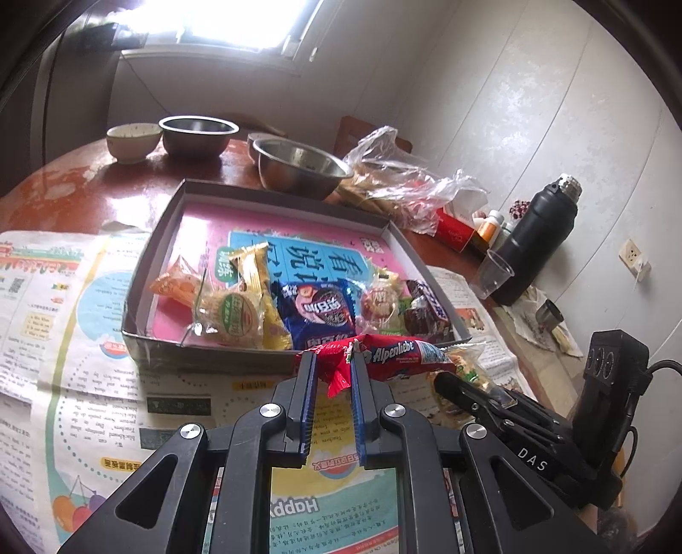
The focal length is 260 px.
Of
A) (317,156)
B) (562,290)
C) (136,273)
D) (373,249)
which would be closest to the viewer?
(136,273)

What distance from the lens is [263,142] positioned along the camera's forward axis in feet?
1.248

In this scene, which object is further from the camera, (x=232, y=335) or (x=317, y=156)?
(x=317, y=156)

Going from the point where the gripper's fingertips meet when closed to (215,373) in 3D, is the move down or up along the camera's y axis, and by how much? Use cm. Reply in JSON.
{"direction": "down", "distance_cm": 2.2}

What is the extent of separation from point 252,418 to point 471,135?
124.5 centimetres

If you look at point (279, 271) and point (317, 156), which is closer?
point (279, 271)

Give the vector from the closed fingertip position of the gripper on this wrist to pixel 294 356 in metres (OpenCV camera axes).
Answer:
(-0.025, 0.006, 0.029)

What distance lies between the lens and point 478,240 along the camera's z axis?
55.1 cm

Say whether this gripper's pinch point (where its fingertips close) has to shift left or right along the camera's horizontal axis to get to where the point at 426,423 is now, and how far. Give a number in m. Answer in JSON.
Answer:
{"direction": "right", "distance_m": 0.028}

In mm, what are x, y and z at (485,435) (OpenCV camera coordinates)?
(45, 43, 61)

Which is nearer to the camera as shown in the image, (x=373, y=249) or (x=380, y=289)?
(x=380, y=289)

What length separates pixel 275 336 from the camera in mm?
173

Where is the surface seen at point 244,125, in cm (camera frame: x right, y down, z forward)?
(-42.8, -78.4, 100.5)

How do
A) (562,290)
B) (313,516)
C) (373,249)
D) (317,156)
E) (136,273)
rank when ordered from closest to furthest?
(313,516) → (136,273) → (373,249) → (317,156) → (562,290)

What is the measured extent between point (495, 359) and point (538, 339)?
22.2 cm

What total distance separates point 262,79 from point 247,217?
1.106m

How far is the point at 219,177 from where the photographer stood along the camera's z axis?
0.378 metres

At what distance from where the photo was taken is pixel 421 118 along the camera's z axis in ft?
3.634

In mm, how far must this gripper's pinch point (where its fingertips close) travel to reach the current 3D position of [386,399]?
47

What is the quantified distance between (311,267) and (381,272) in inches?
2.91

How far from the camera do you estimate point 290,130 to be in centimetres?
113.6

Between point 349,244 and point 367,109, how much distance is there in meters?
1.264

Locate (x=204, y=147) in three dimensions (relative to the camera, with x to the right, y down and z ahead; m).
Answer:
(-0.232, -0.256, 0.373)

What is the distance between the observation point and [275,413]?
7.5 centimetres

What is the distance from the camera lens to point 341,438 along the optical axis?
6.44 inches

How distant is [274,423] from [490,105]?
1280 mm

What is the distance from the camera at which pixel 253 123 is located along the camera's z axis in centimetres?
101.9
